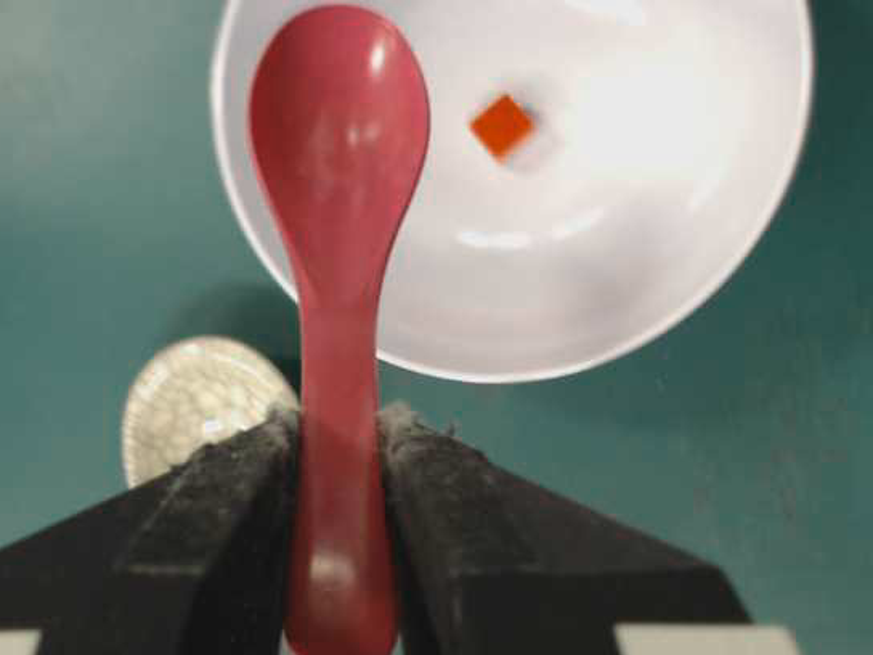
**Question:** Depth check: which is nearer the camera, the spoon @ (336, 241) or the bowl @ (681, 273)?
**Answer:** spoon

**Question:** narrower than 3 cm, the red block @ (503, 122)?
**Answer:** Yes.

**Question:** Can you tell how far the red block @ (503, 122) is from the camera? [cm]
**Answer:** 31

